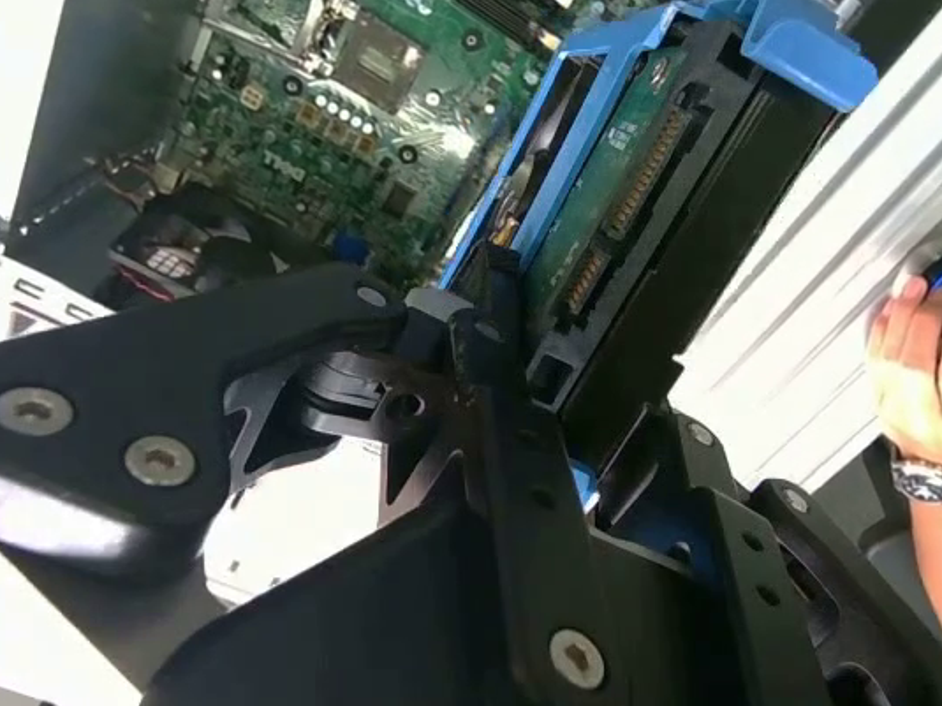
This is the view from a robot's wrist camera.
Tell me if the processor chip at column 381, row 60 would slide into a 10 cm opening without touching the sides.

Yes

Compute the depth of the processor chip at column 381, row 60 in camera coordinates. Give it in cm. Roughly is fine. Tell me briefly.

The processor chip at column 381, row 60 has a depth from the camera of 39 cm.

